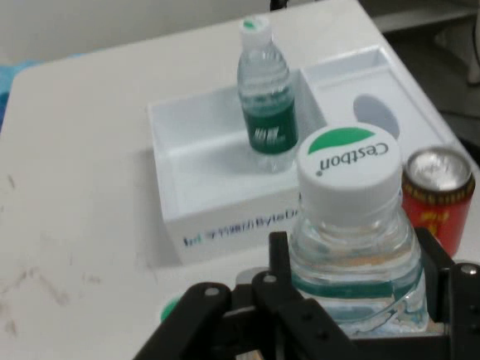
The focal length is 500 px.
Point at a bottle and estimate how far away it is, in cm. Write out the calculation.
Pixel: (266, 93)
Endpoints: (240, 99), (291, 88)
Span in the image = sqrt((291 - 240)^2 + (99 - 88)^2) = 52 px
Real span: about 5.6 cm
Distance from the camera = focal length * real span / span in the image = 500 * 5.6 / 52 = 53.8 cm
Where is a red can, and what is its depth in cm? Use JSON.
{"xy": [439, 182], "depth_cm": 42.8}
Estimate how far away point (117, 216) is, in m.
0.595
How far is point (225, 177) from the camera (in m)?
0.615
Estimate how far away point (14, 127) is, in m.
0.742
